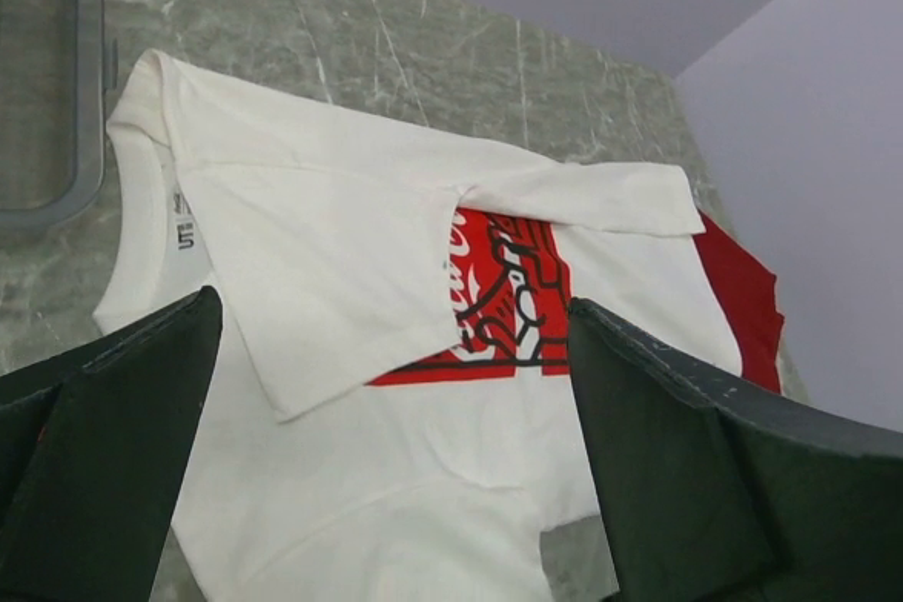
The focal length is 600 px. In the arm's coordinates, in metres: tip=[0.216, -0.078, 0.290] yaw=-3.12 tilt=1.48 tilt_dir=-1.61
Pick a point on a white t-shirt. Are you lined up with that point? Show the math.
White t-shirt: pixel (367, 244)
Spot straight below the gripper: (161, 490)
Error right in the picture ≈ 0.118 m
Error up in the picture ≈ 0.206 m
Picture right, in the arm's axes = (cos(yaw), sin(yaw)) = (cos(-3.12), sin(-3.12)) = (-1.000, -0.022)
Picture up, in the arm's axes = (-sin(yaw), cos(yaw)) = (0.022, -1.000)
Move = error right × picture right + error up × picture up = 0.118 × (-1.000, -0.022) + 0.206 × (0.022, -1.000) = (-0.113, -0.209) m
Target = tip + move = (0.216, -0.078) + (-0.113, -0.209) = (0.103, -0.287) m
Distance to move = √((-0.113)² + (-0.209)²) = 0.238 m
Lined up (within 0.02 m)? 0.238 ≥ 0.02, so no
